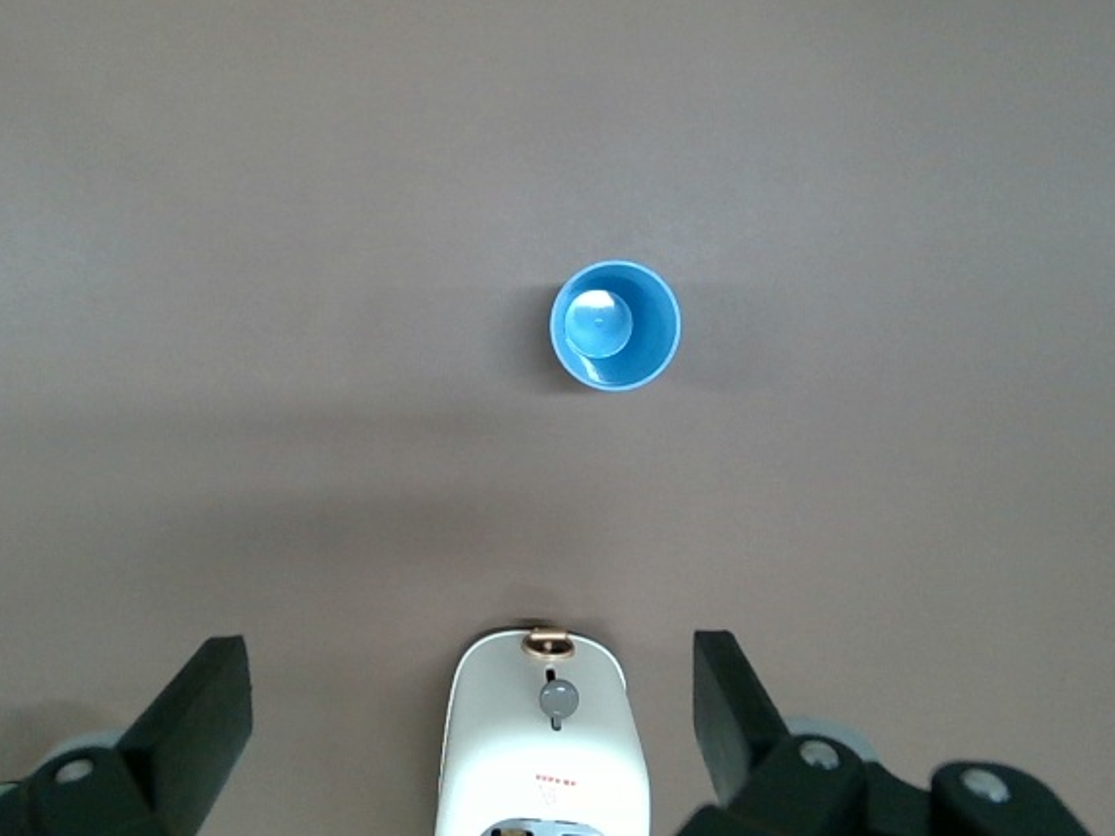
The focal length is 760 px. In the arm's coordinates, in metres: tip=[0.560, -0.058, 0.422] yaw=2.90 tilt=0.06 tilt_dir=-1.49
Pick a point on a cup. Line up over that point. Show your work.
Cup: at (615, 314)
Going straight down, the gripper lands at: (513, 415)
Offset right in the image ≈ 0.078 m
Offset up in the image ≈ 0.077 m
Image right, in the arm's axes = (cos(yaw), sin(yaw)) = (cos(2.90), sin(2.90)) = (-0.971, 0.239)
Image up, in the arm's axes = (-sin(yaw), cos(yaw)) = (-0.239, -0.971)
Move = offset right * image right + offset up * image up = 0.078 * (-0.971, 0.239) + 0.077 * (-0.239, -0.971) = (-0.094, -0.056) m
Goal = tip + move = (0.560, -0.058) + (-0.094, -0.056) = (0.466, -0.114) m
Length of the move = sqrt((-0.094)^2 + (-0.056)^2) = 0.109 m
Lined up before the move (within 0.02 m)? 0.109 >= 0.02, so no
